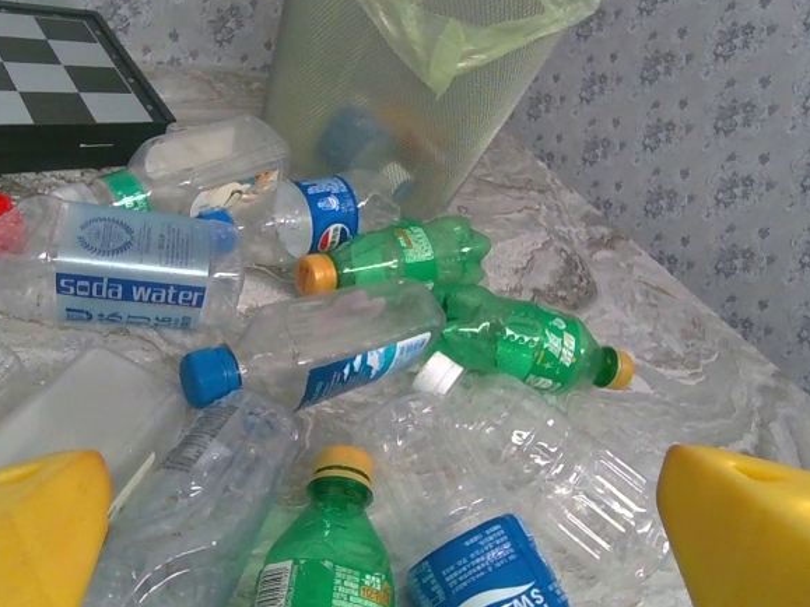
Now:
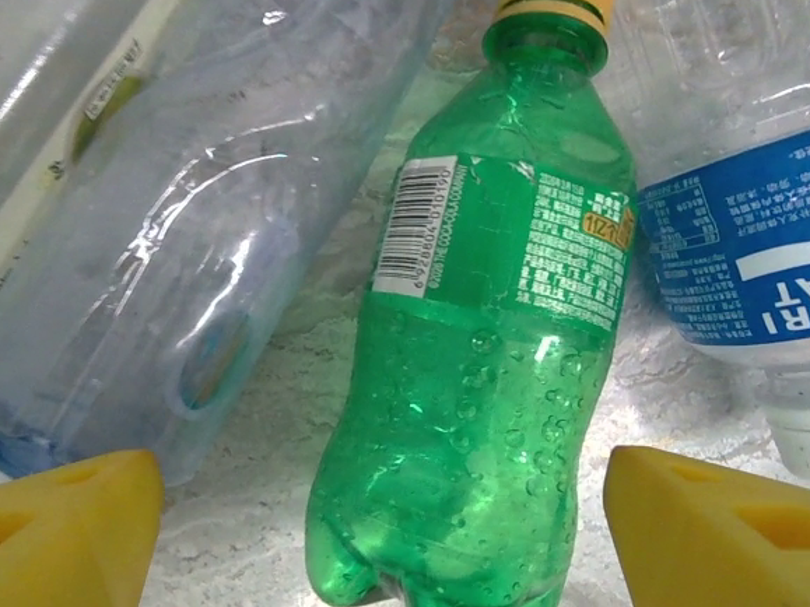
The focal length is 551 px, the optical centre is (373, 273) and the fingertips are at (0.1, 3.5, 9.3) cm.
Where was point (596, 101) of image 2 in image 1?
[367, 522]
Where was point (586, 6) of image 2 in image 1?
[357, 471]
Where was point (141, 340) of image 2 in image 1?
out of view
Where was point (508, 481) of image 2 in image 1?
out of view
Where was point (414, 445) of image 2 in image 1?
out of view
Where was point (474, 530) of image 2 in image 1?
out of view
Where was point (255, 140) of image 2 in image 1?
[183, 560]
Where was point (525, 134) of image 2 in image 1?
[327, 544]
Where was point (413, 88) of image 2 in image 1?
[268, 518]
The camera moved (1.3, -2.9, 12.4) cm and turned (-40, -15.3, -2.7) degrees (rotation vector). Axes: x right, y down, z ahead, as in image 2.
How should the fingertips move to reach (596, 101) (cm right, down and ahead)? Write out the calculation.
Match in image 1: (367, 522)
Lens distortion: small
Corrected for the turn = (367, 522) rotated by (40, 15.3, 2.7) degrees = (517, 121)
Parallax in x = 517 - 596 = -79 px
Pixels from centre = 517 - 373 = 144 px
Depth = (focal length · move right - pixels from centre · move ahead) / parallax = (551 · 1.3 - 144 · 12.4) / (-79) = (716.3 - 1785.6) / (-79) = -1069.3 / (-79) = 13.5 cm
Right of the camera = (x - centre x) · depth / focal length = (596 - 373) · 13.5 / 551 = 5.5 cm
Down from the camera = (y - centre y) · depth / focal length = (101 - 273) · 13.5 / 551 = -4.2 cm
Offset = (right, down, depth) - fingertips = (5.5, -4.2, 13.5) - (0.1, 3.5, 9.3) = (5.4, -7.7, 4.2) cm
Would the fingertips close on that exact spot? no
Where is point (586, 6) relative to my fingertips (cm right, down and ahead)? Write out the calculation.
Match in image 1: (357, 471)
Lens distortion: small
Corrected for the turn = (357, 471) rotated by (40, 15.3, 2.7) degrees = (513, 70)
Parallax in x = 513 - 586 = -73 px
Pixels from centre = 513 - 373 = 140 px
Depth = (focal length · move right - pixels from centre · move ahead) / parallax = (551 · 1.3 - 140 · 12.4) / (-73) = (716.3 - 1736) / (-73) = -1019.7 / (-73) = 14.0 cm
Right of the camera = (x - centre x) · depth / focal length = (586 - 373) · 14.0 / 551 = 5.4 cm
Down from the camera = (y - centre y) · depth / focal length = (6 - 273) · 14.0 / 551 = -6.8 cm
Offset = (right, down, depth) - fingertips = (5.4, -6.8, 14.0) - (0.1, 3.5, 9.3) = (5.3, -10.3, 4.7) cm
Would the fingertips close on that exact spot? no
